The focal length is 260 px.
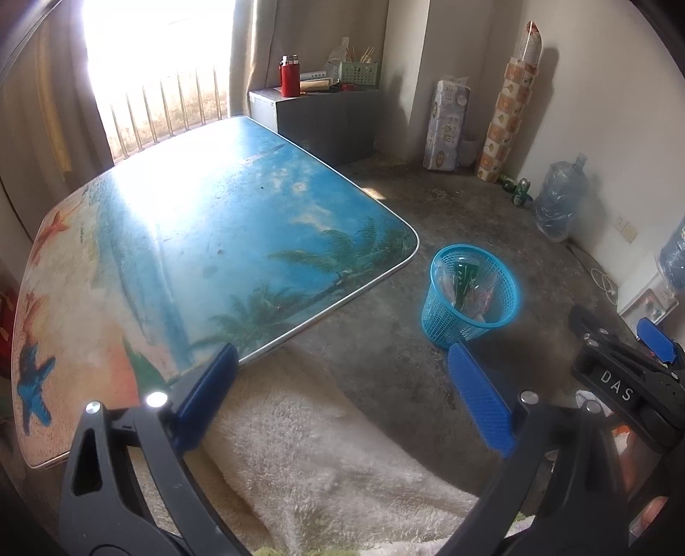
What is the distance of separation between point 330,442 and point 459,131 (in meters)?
1.45

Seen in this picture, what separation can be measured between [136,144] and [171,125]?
0.35 meters

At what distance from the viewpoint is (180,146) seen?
1.390ft

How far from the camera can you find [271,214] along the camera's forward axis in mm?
288

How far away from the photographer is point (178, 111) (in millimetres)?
1517

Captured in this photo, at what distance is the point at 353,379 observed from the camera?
0.62m

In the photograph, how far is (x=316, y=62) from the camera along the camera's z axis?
1006 millimetres

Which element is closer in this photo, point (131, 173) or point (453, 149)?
point (131, 173)

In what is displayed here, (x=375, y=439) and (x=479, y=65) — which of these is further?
(x=479, y=65)

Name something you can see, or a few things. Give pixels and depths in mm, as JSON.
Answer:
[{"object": "beach-print table", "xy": [206, 223], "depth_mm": 273}, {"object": "cream fluffy blanket", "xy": [308, 462], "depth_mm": 153}]

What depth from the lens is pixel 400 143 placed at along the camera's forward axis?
50.94 inches

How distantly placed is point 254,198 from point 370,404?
0.53 metres

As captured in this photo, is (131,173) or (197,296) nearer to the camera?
(197,296)

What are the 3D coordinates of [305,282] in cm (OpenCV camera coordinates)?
(-3.5, 0.9, 23.2)

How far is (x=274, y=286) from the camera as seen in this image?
22.6cm

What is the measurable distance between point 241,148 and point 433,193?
999mm

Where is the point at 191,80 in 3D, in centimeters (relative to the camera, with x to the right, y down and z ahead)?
(-119.6, -149.6, 137.7)

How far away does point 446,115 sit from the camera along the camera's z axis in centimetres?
109.0
